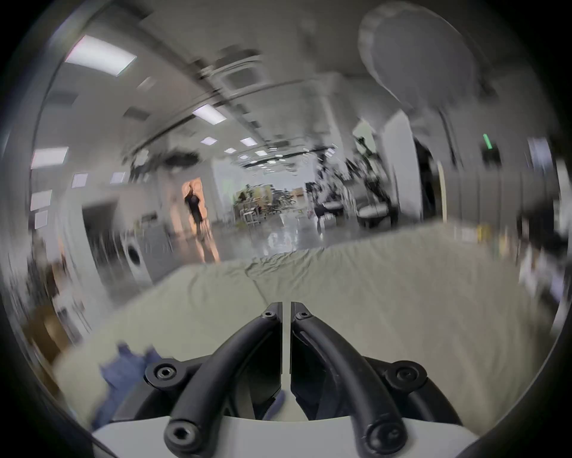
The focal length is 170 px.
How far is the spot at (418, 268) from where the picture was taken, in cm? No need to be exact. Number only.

54

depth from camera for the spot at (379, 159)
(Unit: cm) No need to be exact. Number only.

237

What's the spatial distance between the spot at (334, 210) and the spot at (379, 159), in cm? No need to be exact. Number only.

175

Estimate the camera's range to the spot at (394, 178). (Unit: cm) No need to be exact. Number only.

299

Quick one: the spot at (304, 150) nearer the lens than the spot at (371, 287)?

Nope

